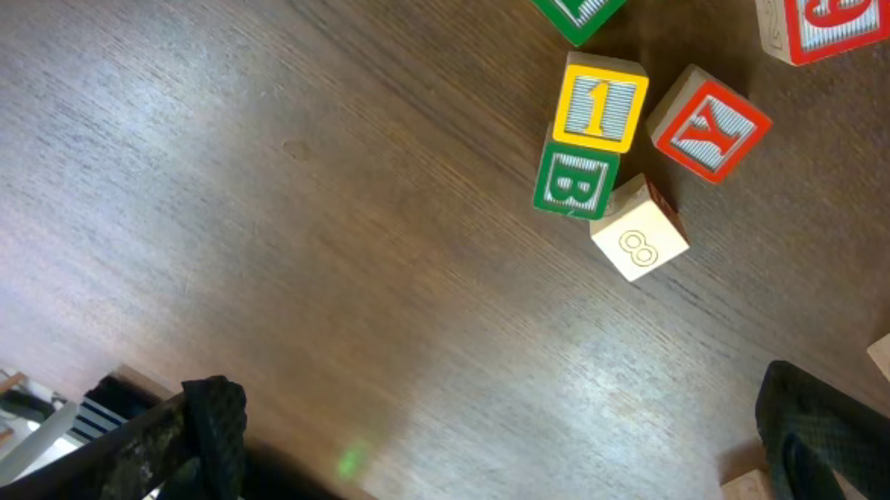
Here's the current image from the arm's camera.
From the jaws, how far left or right is the green cube seen at (578,168) in cm?

right: 3.8

In the wrist camera image, what side-to-side and up-down translation aligns the tool tip with the yellow cube seen at (604,82) in cm?

right: 4.4, then up: 4.1

In the direction the fingers point, how far is the yellow cube seen at (604,82) ahead of the jaws in cm? Number only.

11.5

Can you confirm the pale yellow-edged cube seen at (639,235) lies to the right of the end effector?

Yep.

remaining gripper advance to the pale yellow-edged cube seen at (639,235) in cm? Number only.

11.4

How much further along its pointing direction must the tool tip go to reach the level of the green cube seen at (578,168) in cm? Number only.

11.7

